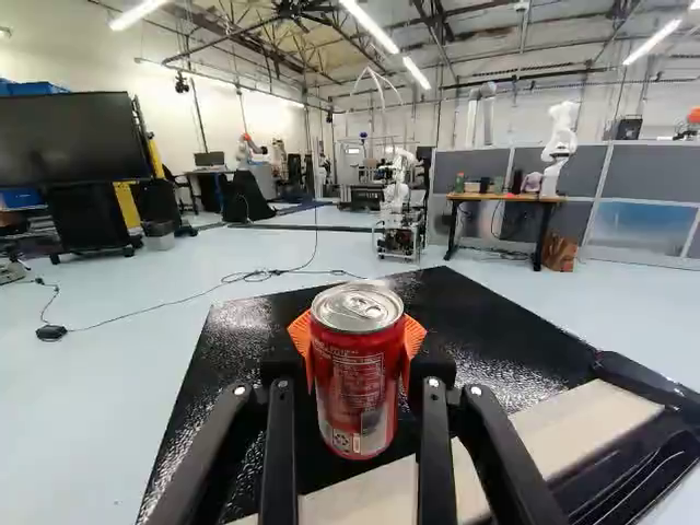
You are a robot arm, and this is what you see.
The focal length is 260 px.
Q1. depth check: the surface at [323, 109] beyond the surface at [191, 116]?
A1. Yes

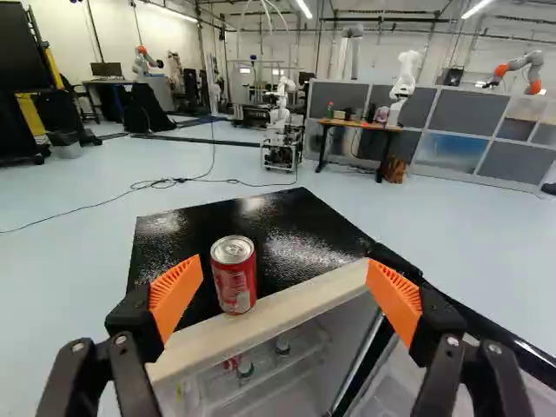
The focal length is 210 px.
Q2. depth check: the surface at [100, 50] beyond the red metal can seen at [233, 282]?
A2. Yes

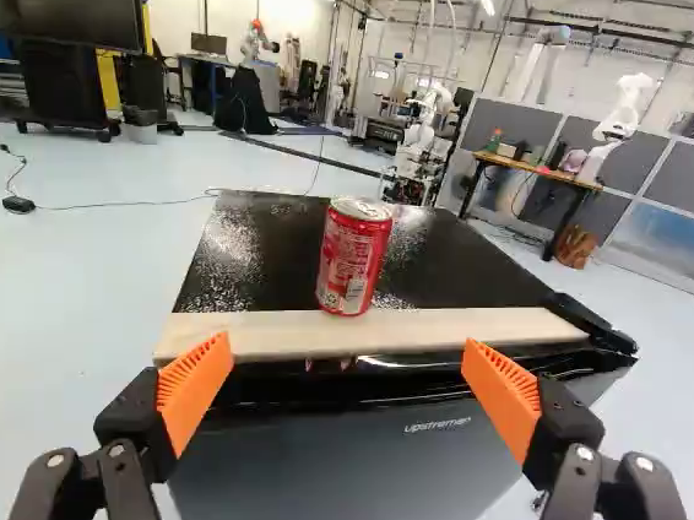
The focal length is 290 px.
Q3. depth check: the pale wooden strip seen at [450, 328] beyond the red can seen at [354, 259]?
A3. Yes

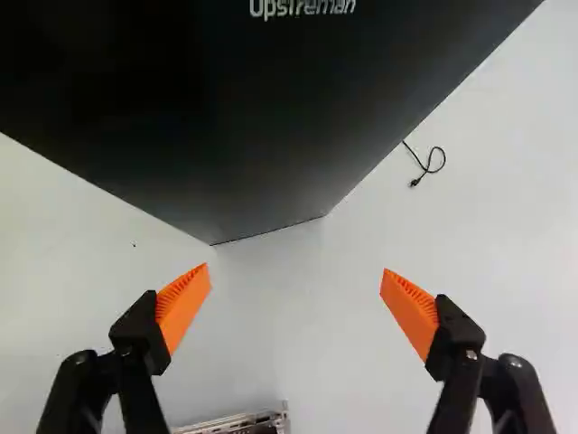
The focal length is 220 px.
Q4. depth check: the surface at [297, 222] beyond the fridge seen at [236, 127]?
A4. Yes

